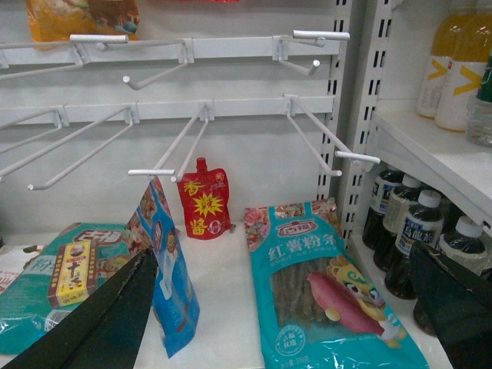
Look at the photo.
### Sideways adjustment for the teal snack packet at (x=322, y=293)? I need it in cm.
right: 9.5 cm

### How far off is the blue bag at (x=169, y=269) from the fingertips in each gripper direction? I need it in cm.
left: 11.5 cm, then down: 22.2 cm, then forward: 22.1 cm

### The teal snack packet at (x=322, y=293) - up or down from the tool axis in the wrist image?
down

